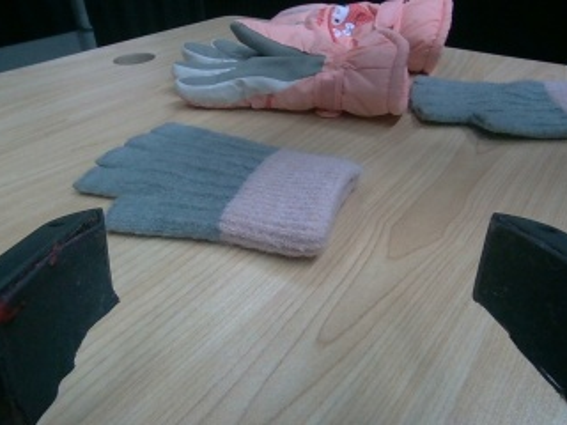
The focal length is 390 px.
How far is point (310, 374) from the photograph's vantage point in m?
0.14

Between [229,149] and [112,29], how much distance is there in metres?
1.58

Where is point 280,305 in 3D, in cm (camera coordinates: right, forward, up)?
(-0.1, 16.2, -3.9)

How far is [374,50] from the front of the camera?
288 mm

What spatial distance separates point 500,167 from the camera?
0.25m

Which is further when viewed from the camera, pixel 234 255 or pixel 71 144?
pixel 71 144

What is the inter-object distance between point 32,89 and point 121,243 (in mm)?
287

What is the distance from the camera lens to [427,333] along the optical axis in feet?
0.50

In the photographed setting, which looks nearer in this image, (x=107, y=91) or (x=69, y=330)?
(x=69, y=330)

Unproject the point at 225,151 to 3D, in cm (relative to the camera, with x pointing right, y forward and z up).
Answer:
(-3.7, 24.5, 3.9)

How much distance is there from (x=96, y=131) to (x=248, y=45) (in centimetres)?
15.3

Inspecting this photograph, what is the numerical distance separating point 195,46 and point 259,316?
30.2 cm

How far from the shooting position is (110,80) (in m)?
0.39

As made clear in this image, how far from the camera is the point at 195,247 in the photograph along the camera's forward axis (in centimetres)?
18.9

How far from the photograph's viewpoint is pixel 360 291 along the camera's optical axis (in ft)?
0.55

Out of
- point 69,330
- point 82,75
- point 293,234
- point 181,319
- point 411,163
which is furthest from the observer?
point 82,75

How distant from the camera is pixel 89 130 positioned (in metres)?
0.29
